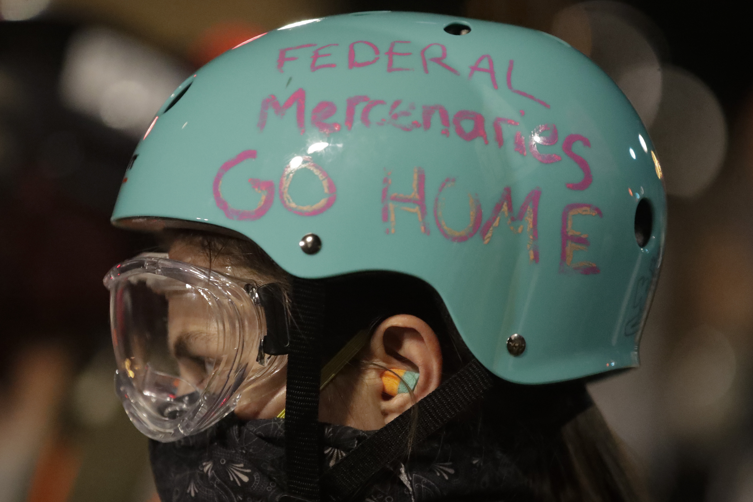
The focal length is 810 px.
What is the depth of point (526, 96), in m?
0.439
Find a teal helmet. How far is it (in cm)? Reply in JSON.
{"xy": [428, 177], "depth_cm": 41.3}
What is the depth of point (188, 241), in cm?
45.3
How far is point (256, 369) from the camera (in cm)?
44.3
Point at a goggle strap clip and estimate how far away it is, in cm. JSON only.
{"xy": [272, 317], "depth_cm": 41.9}
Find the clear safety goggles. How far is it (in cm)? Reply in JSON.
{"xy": [190, 342], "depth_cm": 44.4}
